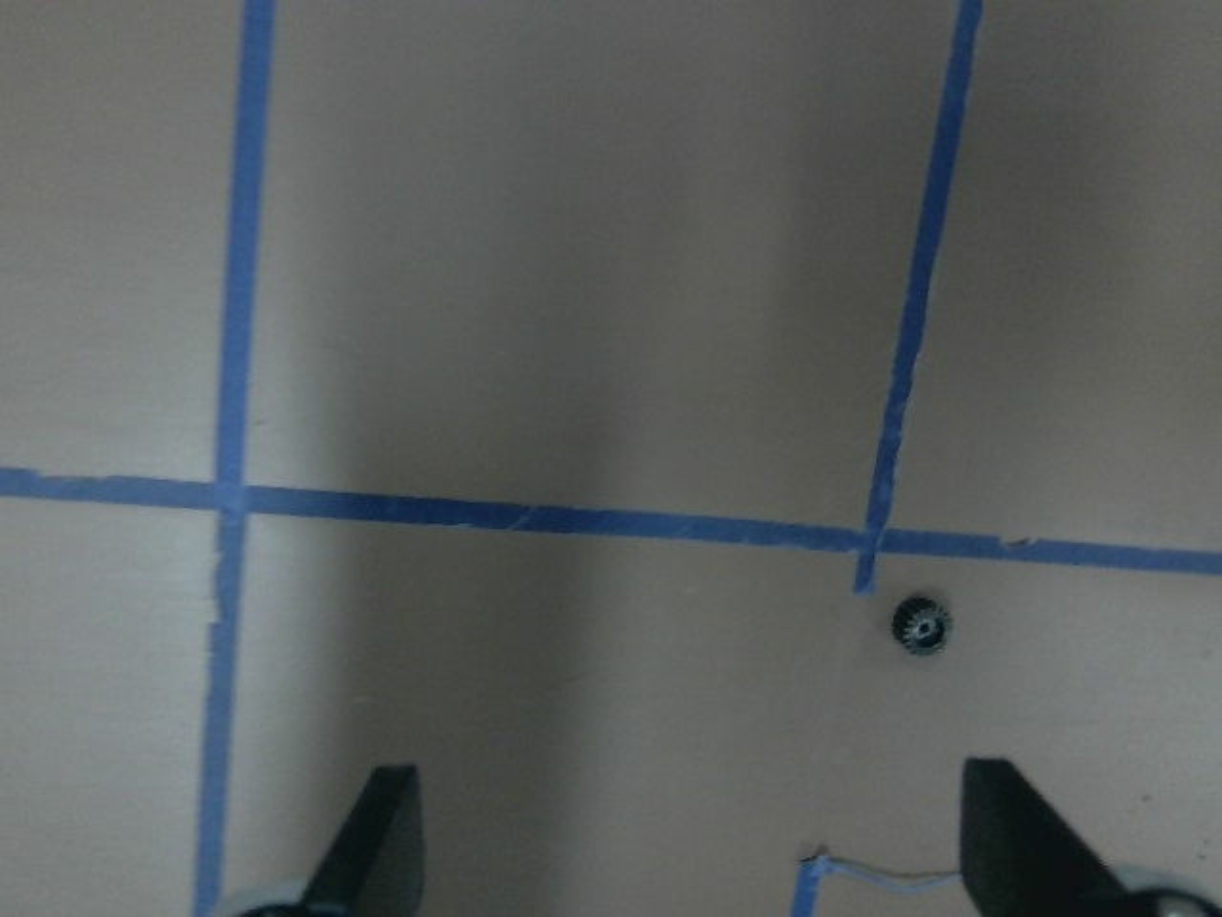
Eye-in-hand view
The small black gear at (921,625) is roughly 3 centimetres across.
